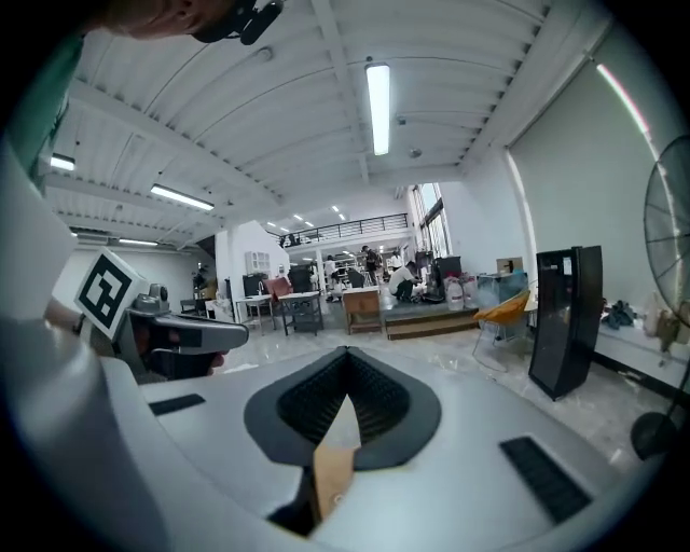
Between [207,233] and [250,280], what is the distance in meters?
2.066

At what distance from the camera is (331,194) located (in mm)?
3216

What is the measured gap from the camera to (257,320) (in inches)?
136.43

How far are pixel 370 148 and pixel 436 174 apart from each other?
5.156ft

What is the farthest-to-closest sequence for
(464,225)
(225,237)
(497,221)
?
(225,237)
(464,225)
(497,221)

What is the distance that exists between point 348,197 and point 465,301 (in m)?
3.073

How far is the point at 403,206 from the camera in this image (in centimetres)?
577.7

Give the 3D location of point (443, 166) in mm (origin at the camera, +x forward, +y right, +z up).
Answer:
(2766, 1946, 2071)

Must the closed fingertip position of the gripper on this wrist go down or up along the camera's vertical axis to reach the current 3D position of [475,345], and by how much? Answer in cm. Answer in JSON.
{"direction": "down", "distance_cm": 95.4}

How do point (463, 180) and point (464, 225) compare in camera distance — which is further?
point (464, 225)

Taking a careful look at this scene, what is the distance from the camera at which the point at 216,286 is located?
3.935 m

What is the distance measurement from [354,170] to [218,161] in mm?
2300

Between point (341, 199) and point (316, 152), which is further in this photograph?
point (341, 199)

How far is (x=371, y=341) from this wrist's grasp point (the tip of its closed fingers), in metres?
2.638

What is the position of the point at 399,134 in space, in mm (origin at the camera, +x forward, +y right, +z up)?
(1928, 734, 1933)

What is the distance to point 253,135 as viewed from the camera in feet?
5.189

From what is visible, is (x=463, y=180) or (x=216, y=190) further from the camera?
(x=463, y=180)

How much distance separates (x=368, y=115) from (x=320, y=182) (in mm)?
1723

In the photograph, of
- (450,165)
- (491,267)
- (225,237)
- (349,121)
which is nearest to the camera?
(349,121)

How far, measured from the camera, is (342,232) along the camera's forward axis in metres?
5.988

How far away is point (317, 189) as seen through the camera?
3.256 m

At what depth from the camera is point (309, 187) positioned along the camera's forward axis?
321.5 cm

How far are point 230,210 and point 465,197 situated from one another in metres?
5.416

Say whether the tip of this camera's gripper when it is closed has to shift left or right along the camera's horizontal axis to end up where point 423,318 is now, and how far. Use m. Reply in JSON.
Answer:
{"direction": "right", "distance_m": 1.310}

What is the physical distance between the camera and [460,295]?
2.597 metres

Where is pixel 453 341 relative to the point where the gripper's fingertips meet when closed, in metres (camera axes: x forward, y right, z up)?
(1.835, 1.467, -0.980)

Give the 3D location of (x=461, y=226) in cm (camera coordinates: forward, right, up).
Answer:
(328.1, 261.2, 93.4)
